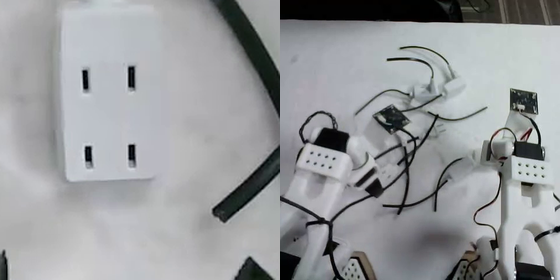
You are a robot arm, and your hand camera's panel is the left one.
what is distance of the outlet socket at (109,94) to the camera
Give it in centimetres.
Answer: About 17 cm.
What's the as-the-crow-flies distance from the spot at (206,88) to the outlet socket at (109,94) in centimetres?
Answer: About 3 cm.
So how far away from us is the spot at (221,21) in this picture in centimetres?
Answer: About 17 cm.
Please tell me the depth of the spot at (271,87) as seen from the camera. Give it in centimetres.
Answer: About 17 cm.
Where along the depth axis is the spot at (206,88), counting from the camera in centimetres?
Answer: About 18 cm.
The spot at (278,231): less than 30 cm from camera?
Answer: Yes.
